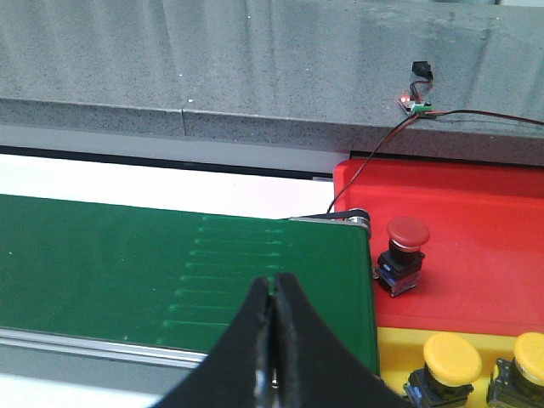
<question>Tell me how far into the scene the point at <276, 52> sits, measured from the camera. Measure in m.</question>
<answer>about 0.701m</answer>
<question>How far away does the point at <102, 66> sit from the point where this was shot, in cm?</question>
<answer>about 63.9cm</answer>
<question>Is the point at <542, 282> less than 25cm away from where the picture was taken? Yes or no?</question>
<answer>no</answer>
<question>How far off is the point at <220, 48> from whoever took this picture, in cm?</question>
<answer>about 71.2cm</answer>
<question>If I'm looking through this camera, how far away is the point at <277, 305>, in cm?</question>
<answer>about 9.5cm</answer>
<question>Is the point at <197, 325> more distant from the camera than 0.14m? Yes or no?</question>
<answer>yes</answer>
